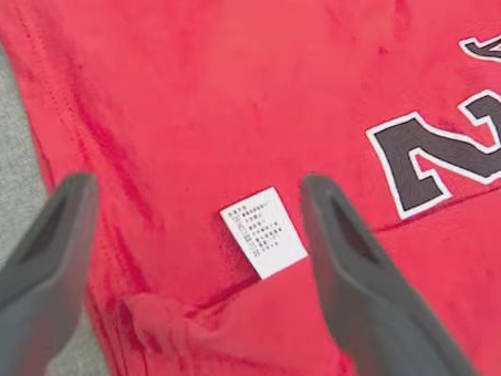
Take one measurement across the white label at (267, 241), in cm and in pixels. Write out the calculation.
Real span ~ 3.3 cm
Edges: (246, 197), (282, 270)
Span in the image = sqrt((282 - 246)**2 + (270 - 197)**2) = 81 px
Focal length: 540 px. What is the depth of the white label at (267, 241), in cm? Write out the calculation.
Distance = focal length * real span / span in the image = 540 * 3.3 / 81 = 22.0 cm
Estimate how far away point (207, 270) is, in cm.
22.0
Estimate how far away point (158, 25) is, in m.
0.255
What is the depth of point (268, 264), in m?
0.220
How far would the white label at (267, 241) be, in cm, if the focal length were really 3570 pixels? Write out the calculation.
Distance = focal length * real span / span in the image = 3570 * 3.3 / 81 = 145.4 cm
